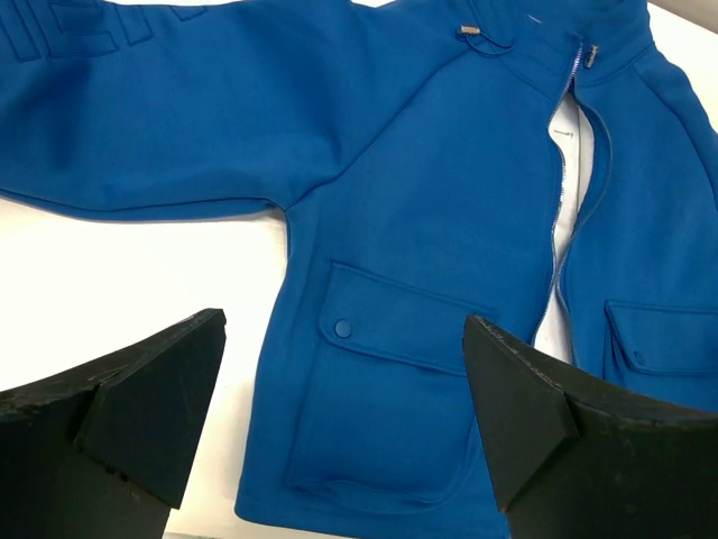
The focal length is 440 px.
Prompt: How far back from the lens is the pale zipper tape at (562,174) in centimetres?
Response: 45.3cm

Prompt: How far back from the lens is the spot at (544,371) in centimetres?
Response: 9.2cm

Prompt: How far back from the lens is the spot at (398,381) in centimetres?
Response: 37.5cm

